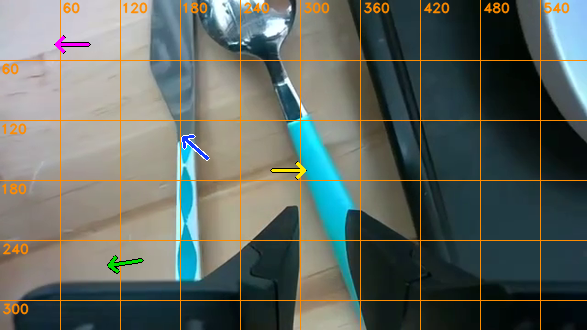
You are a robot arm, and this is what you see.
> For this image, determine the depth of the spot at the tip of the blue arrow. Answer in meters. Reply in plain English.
The distance from the camera to the spot at the tip of the blue arrow comes out to 0.127 m.
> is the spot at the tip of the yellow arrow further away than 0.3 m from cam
no
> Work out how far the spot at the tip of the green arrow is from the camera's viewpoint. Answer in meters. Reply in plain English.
The distance from the camera to the spot at the tip of the green arrow comes out to 0.133 m.
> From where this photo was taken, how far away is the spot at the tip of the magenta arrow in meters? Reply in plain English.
From the lens, the spot at the tip of the magenta arrow is about 0.120 m away.
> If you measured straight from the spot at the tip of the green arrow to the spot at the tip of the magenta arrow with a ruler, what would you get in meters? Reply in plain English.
Going straight from the spot at the tip of the green arrow to the spot at the tip of the magenta arrow covers 0.096 m.
